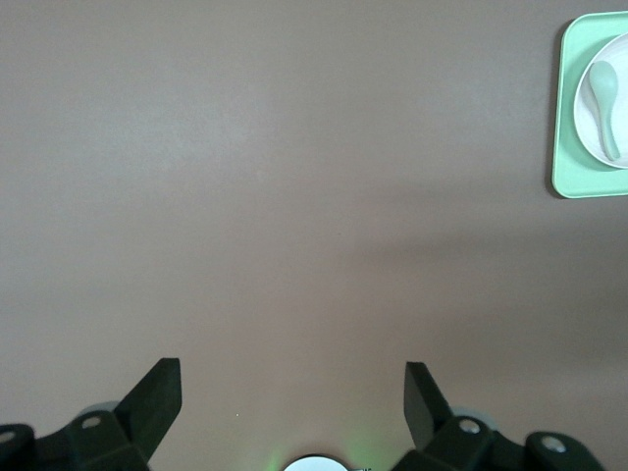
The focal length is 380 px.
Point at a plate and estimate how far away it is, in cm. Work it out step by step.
Position in the image: (583, 102)
Endpoints: (601, 49), (601, 161)
Size in pixels = 161 - 49 = 112 px
Actual size ~ 16.3 cm
Depth = focal length * actual size / size in pixels = 380 * 16.3 / 112 = 55.3 cm
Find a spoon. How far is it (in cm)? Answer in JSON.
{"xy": [602, 76], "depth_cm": 56.8}
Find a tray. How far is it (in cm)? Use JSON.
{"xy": [579, 177], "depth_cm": 59.9}
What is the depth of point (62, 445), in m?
0.10
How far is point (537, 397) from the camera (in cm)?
68.4
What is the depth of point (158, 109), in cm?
57.4
